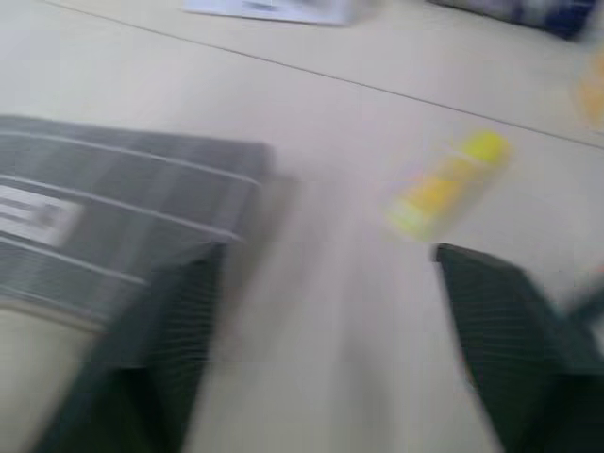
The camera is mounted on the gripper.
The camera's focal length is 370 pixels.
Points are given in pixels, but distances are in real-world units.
1. The point at (144, 164) to the point at (248, 293), how far?
About 9.2 centimetres
2. The point at (121, 241) to the point at (500, 129), how far?
About 27.9 centimetres
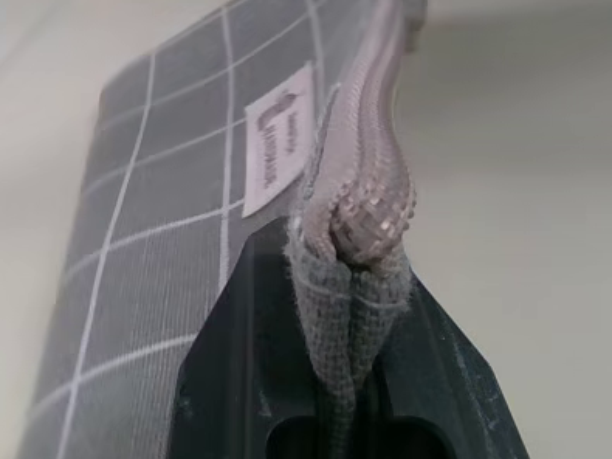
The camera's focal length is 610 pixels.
3. The point at (343, 452) to the point at (33, 56), how far?
About 31.2 centimetres
4. The point at (14, 355) to the point at (439, 362), how far?
About 13.0 centimetres
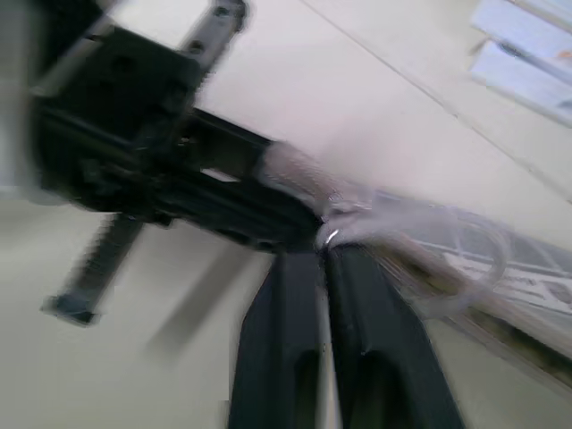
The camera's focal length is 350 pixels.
5. The point at (459, 53) to the point at (278, 222), how far?
About 28.9 centimetres
6. The point at (450, 118) to the point at (115, 44), how far?
About 23.3 centimetres
